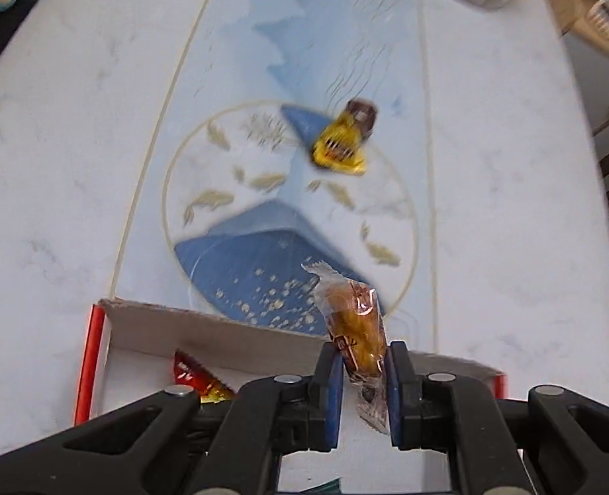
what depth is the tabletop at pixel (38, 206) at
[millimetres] roughly 375 mm
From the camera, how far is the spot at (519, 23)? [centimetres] roughly 75 cm
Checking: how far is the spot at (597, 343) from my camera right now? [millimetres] roughly 520 mm
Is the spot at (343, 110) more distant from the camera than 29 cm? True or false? true
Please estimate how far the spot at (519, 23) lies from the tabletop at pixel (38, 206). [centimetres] roughly 80 cm
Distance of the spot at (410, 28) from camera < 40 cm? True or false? false
